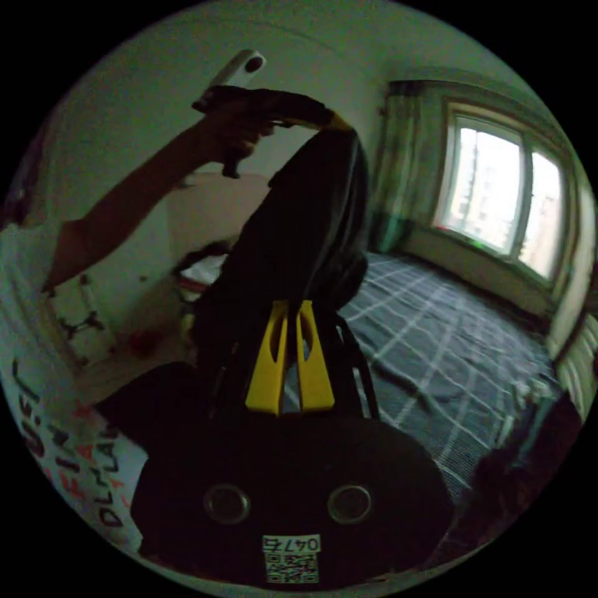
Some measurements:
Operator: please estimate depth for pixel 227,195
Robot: 39.3 in
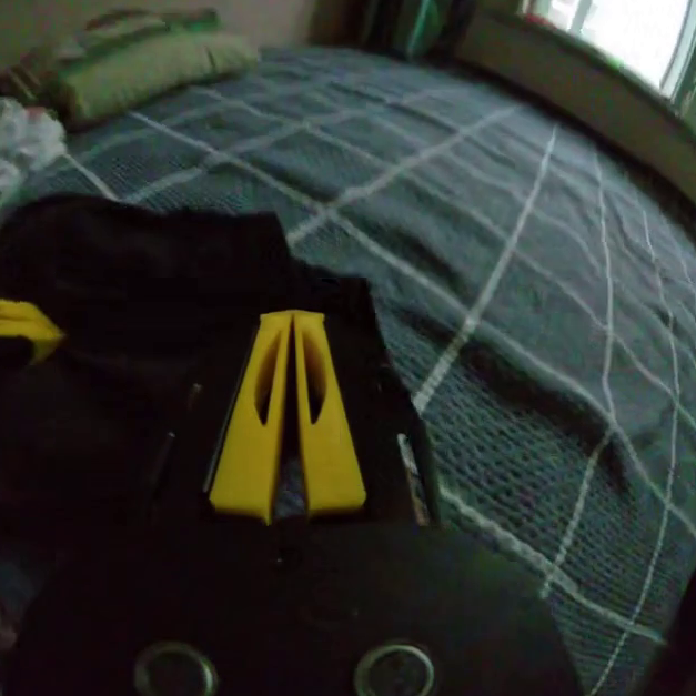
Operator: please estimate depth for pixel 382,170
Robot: 15.2 in
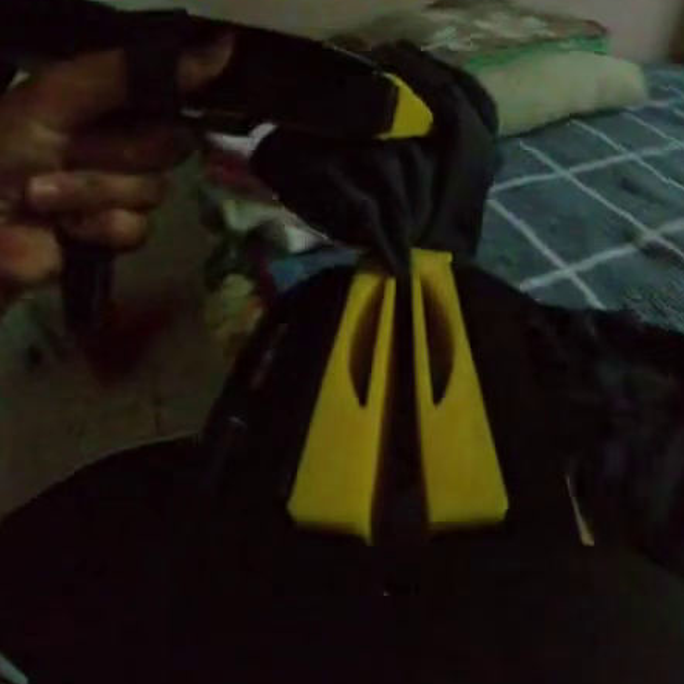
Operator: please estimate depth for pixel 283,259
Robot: 19.6 in
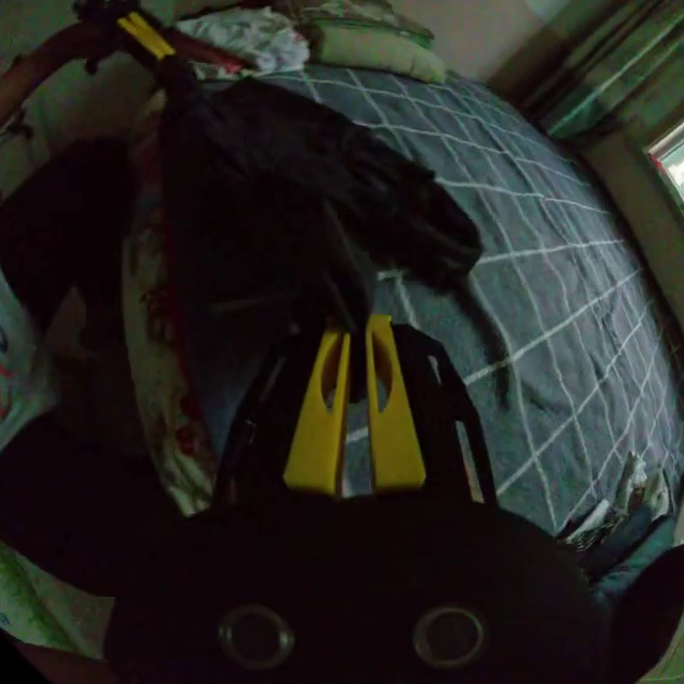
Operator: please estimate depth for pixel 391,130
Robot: 19.6 in
